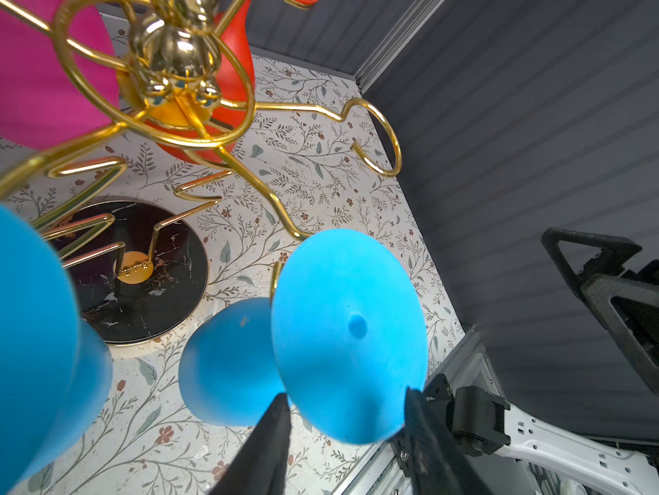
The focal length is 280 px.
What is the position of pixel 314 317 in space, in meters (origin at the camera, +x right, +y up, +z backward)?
(-0.005, -0.023, -0.099)

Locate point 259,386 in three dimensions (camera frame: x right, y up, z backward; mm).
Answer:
(-38, -71, -154)

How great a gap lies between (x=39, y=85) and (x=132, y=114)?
12.7cm

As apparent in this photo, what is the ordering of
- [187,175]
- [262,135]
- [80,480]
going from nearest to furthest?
[80,480] < [187,175] < [262,135]

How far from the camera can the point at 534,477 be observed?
2.181ft

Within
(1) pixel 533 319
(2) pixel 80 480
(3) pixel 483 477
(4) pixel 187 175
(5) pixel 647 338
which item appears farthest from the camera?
(1) pixel 533 319

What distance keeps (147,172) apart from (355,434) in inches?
16.14

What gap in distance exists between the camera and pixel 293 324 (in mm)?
93

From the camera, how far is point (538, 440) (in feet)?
1.290

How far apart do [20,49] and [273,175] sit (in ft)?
1.136

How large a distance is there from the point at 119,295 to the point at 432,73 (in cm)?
75.7

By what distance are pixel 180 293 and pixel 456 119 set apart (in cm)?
67.3

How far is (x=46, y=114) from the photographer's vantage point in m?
0.189

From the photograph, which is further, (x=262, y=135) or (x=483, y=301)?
(x=483, y=301)

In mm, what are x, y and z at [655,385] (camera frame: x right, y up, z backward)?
(211, -83, -165)

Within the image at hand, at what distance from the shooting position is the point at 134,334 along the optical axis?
30.4 centimetres

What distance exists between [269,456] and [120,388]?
0.314 metres

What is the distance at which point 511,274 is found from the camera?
24.88 inches

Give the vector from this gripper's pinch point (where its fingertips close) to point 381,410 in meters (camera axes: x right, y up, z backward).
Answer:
(0.014, -0.004, -0.006)

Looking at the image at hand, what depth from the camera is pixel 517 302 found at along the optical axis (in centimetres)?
63.4

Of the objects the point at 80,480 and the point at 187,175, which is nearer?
the point at 80,480

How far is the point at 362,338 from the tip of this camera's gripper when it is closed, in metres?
0.025

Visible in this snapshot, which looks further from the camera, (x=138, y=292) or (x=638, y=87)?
(x=638, y=87)

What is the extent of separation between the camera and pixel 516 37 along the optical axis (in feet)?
1.777

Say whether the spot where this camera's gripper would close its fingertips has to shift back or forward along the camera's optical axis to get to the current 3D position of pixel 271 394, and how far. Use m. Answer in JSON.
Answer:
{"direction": "forward", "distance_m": 0.062}

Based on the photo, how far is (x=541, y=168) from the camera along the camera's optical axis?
551 millimetres

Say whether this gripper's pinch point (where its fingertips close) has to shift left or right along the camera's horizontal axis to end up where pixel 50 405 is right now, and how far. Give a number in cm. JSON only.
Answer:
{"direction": "left", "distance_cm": 6.1}
